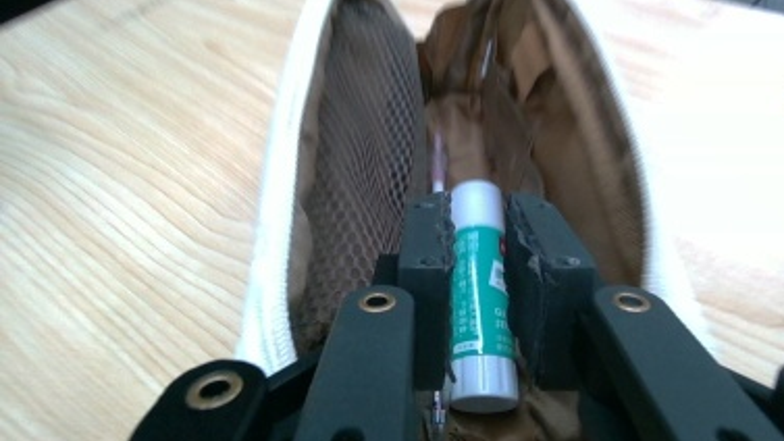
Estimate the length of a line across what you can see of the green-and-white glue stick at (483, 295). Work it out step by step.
True size ≈ 9.7 cm
Edges: (483, 179), (483, 412)
Size in the image = 412 - 179 = 233 px
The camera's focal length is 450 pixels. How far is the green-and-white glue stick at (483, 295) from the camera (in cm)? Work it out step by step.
Depth = focal length · true size / size in the image = 450 · 9.7 / 233 = 18.7 cm
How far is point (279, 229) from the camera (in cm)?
9.9
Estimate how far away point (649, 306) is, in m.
0.068
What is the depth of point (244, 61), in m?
0.319
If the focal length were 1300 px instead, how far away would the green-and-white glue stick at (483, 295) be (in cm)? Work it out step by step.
Depth = focal length · true size / size in the image = 1300 · 9.7 / 233 = 54.1 cm
